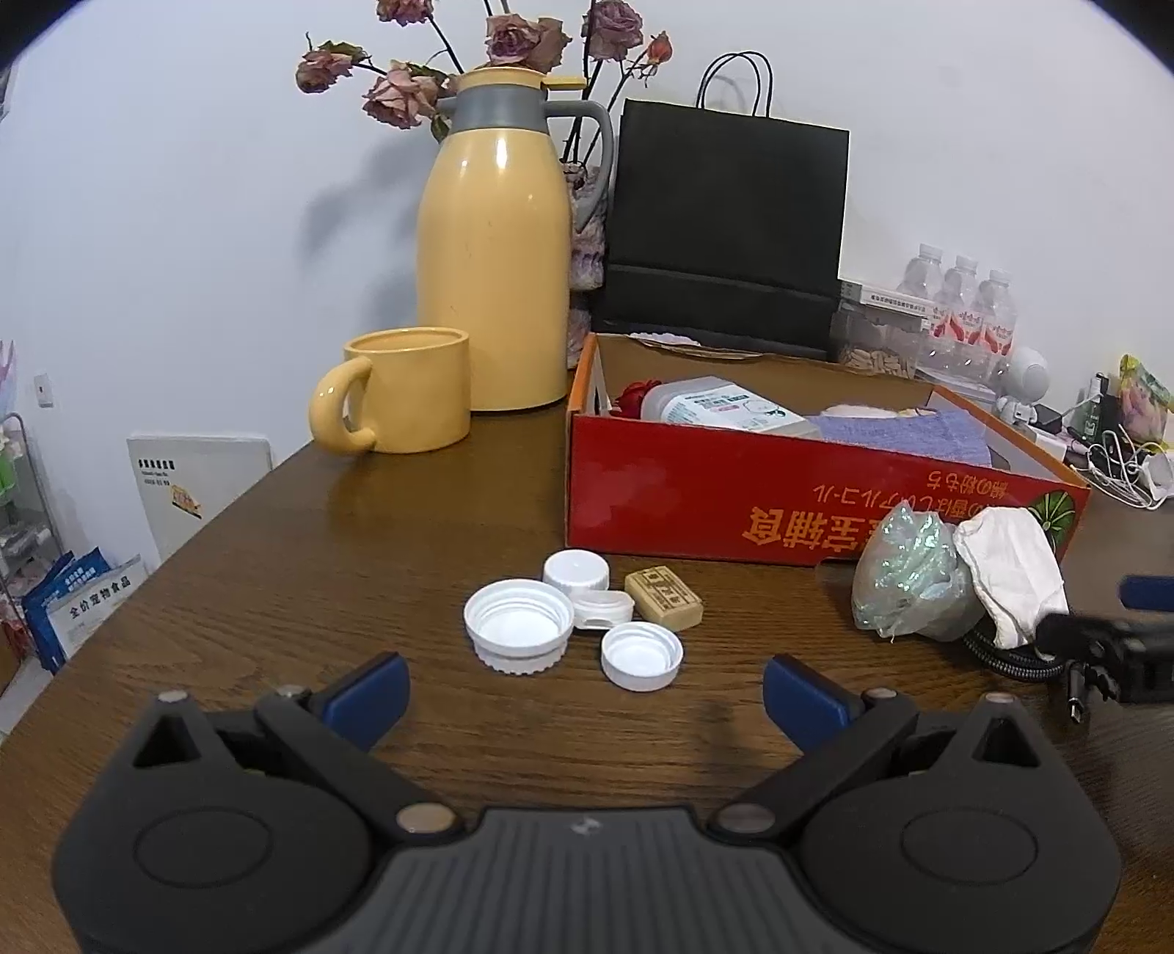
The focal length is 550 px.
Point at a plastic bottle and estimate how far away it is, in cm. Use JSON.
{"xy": [723, 408], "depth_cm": 26.9}
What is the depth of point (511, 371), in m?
0.435
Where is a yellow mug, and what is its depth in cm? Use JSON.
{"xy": [412, 388], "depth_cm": 34.7}
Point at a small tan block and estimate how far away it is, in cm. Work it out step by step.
Location: (664, 599)
Endpoints: (632, 572), (689, 629)
Size in the image = √((689 − 632)² + (629 − 572)²) = 81 px
Physical size ≈ 3.5 cm
Distance from the camera = focal length × physical size / size in the image = 550 × 3.5 / 81 = 23.8 cm
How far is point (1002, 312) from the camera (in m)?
0.543
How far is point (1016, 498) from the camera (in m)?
0.235
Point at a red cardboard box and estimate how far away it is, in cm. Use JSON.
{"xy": [734, 505], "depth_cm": 24.9}
